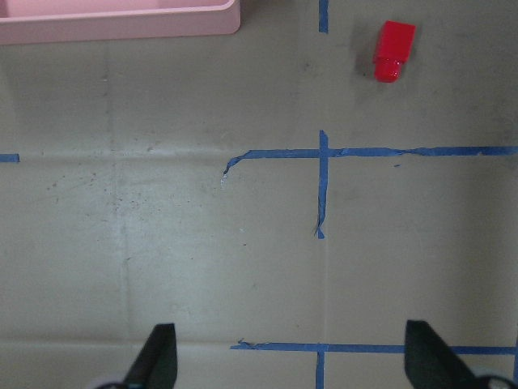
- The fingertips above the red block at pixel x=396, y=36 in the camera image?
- nope
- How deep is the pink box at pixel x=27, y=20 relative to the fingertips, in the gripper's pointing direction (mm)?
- ~214 millimetres
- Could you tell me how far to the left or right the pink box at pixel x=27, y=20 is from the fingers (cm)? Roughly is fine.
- left: 23 centimetres
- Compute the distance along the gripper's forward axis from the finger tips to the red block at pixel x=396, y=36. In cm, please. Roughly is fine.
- ~25 centimetres
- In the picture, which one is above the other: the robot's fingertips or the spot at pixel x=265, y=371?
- the robot's fingertips
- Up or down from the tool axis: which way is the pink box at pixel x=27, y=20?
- up
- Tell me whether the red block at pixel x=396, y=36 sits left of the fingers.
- nope
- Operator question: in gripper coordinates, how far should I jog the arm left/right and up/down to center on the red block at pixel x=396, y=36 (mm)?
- right: 128 millimetres / up: 195 millimetres
